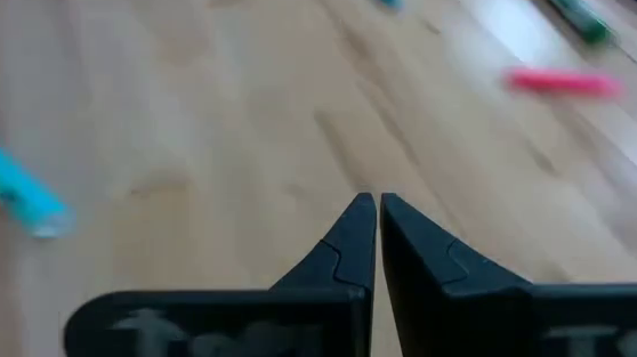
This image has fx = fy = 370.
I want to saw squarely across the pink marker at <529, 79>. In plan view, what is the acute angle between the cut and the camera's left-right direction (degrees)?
Around 87°
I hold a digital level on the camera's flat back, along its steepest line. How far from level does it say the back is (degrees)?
Around 27°
